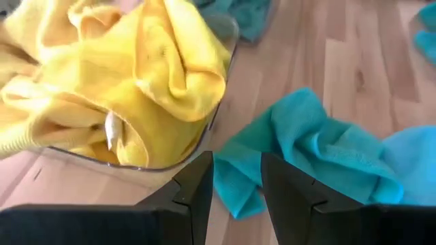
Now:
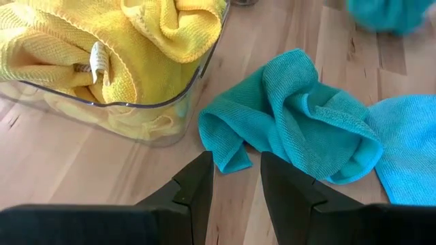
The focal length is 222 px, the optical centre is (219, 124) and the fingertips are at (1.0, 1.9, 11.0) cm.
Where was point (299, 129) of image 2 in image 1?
[314, 172]
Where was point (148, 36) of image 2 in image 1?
[158, 102]
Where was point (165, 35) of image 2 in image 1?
[174, 96]
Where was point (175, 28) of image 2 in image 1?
[183, 88]
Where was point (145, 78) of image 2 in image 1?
[156, 141]
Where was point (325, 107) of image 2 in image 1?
[337, 146]
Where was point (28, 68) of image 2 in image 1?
[52, 135]
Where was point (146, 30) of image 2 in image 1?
[155, 98]
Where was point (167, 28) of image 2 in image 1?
[176, 89]
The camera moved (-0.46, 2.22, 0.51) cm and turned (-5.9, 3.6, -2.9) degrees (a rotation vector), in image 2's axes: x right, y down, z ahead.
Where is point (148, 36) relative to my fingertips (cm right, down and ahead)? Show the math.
In image 1: (158, 102)
Lens distortion: small
With the camera's turn undone = (158, 102) rotated by (5.9, -3.6, 2.9) degrees = (143, 74)
Parallax in y = 74 − 36 = 38 px
Pixels from centre = 74 − 124 = -50 px
Depth = (focal length × move down − pixels from centre × move ahead) / parallax = (222 × 2.22 − (-50) × 0.51) / 38 = (492.84 − (-25.5)) / 38 = 518.34 / 38 = 13.6 cm
Right of the camera = (x − centre x) × depth / focal length = (148 − 219) × 13.6 / 222 = -4.3 cm
Down from the camera = (y − centre y) × depth / focal length = (36 − 124) × 13.6 / 222 = -5.4 cm
From the fingertips = (right, down, depth) − fingertips = (-4.3, -5.4, 13.6) − (1.0, 1.9, 11.0) = (-5.3, -7.3, 2.6) cm
Between the fingers? no
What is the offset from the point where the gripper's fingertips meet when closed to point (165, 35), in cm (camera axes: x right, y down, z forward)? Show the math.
In image 1: (174, 96)
Lens distortion: small
With the camera's turn undone = (174, 96) rotated by (5.9, -3.6, 2.9) degrees = (160, 69)
Parallax in y = 69 − 35 = 34 px
Pixels from centre = 69 − 124 = -55 px
Depth = (focal length × move down − pixels from centre × move ahead) / parallax = (222 × 2.22 − (-55) × 0.51) / 34 = (492.84 − (-28.05)) / 34 = 520.89 / 34 = 15.3 cm
Right of the camera = (x − centre x) × depth / focal length = (165 − 219) × 15.3 / 222 = -3.7 cm
Down from the camera = (y − centre y) × depth / focal length = (35 − 124) × 15.3 / 222 = -6.1 cm
From the fingertips = (right, down, depth) − fingertips = (-3.7, -6.1, 15.3) − (1.0, 1.9, 11.0) = (-4.7, -8.0, 4.3) cm
Between the fingers? no
